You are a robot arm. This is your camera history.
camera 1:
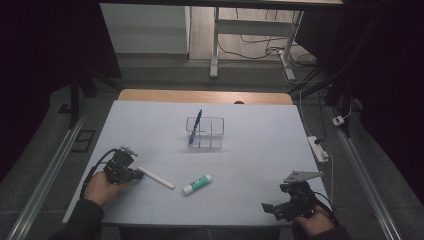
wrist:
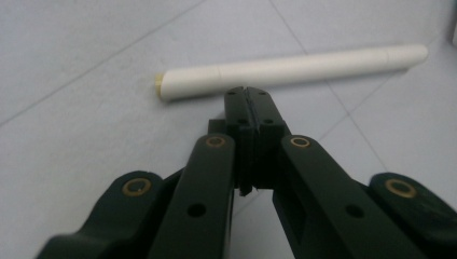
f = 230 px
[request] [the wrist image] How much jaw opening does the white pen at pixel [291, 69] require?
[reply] 1.3 centimetres
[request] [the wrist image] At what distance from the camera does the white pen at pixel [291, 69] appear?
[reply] 12.1 centimetres
